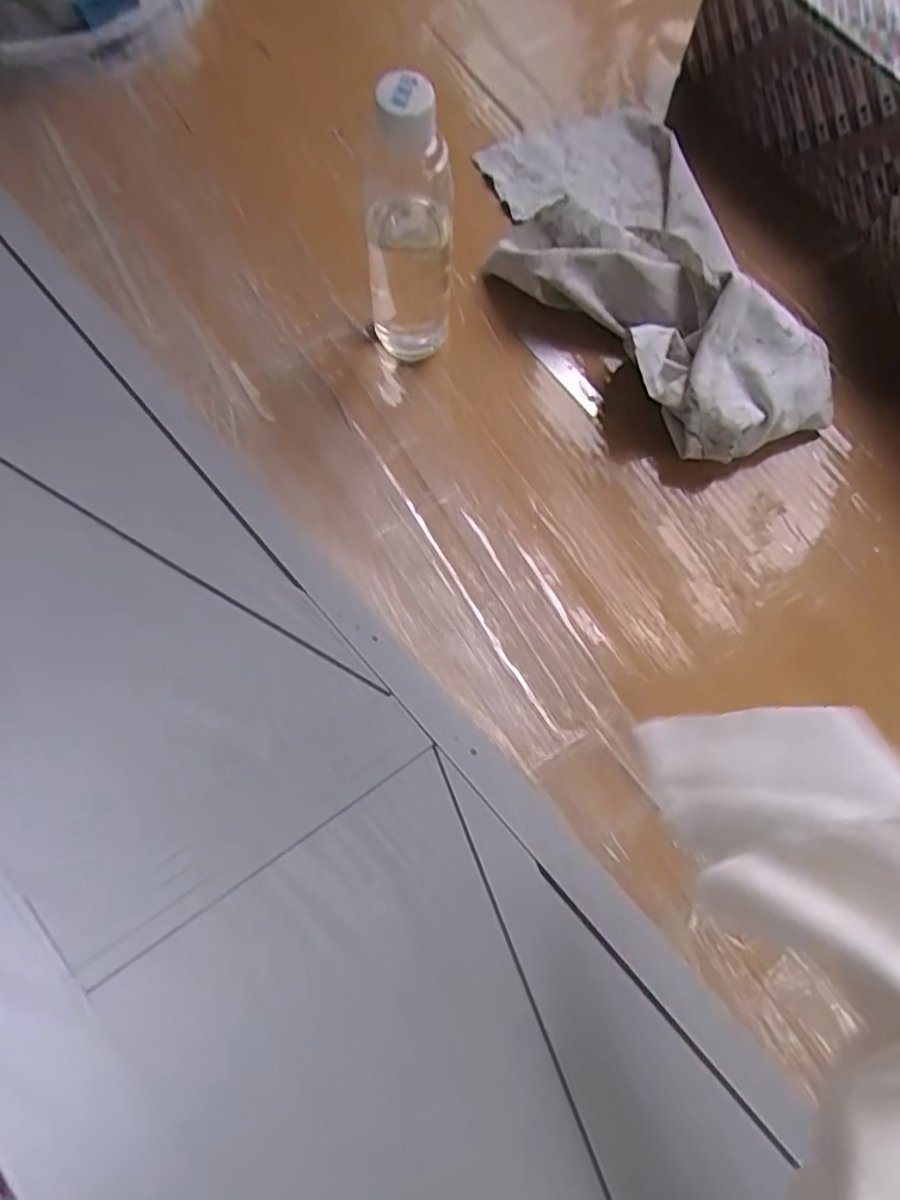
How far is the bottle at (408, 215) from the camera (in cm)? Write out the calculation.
Edge pixels: (408, 69), (408, 362)
Actual span ~ 18.8 cm
Span in pixels = 362 - 69 = 293 px
Focal length ~ 680 px
Depth = focal length * actual span / span in pixels = 680 * 18.8 / 293 = 43.6 cm
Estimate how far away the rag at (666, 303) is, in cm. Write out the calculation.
Edge pixels: (516, 132), (750, 456)
Actual span ~ 30.5 cm
Span in pixels = sqrt((750 - 516)**2 + (456 - 132)**2) = 400 px
Depth = focal length * actual span / span in pixels = 680 * 30.5 / 400 = 51.9 cm
